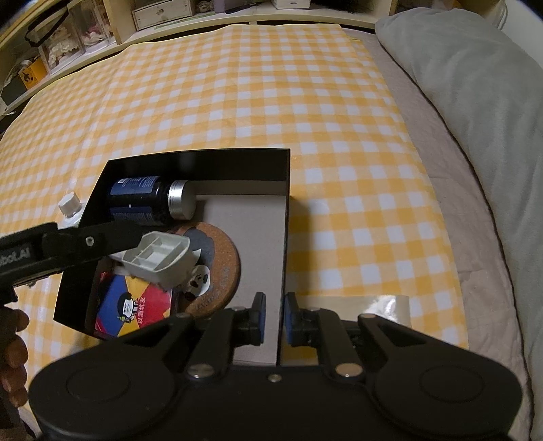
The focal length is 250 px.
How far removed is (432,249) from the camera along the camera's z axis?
0.756 ft

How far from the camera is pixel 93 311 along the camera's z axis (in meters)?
0.187

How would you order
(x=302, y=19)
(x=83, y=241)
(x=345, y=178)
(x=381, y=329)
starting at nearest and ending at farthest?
1. (x=381, y=329)
2. (x=83, y=241)
3. (x=345, y=178)
4. (x=302, y=19)

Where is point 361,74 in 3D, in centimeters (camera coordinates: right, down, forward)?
(14.6, -27.5, 35.3)

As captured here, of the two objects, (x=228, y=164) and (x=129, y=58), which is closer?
(x=228, y=164)

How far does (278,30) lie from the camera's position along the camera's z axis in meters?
0.414

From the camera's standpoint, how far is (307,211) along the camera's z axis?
0.830 ft

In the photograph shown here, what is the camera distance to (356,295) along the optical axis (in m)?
0.215

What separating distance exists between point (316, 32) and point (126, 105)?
411 millimetres

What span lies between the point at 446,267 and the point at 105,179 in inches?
14.51

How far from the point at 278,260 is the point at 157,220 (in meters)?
0.123

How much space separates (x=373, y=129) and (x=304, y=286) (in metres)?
0.231

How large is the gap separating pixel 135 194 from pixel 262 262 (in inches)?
5.43

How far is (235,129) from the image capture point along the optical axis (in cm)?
30.2

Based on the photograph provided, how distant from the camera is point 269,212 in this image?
0.823ft

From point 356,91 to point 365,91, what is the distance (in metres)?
0.015

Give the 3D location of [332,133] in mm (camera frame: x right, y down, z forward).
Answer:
(71, -128, 296)

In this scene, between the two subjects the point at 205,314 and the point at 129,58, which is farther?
the point at 129,58

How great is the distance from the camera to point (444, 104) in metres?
0.288

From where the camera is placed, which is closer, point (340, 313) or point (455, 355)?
point (455, 355)

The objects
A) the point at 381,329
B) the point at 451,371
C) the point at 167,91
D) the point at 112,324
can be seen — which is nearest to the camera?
the point at 451,371

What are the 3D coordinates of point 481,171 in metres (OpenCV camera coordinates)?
(0.279, -0.086, 0.253)

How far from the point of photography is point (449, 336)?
0.190 m
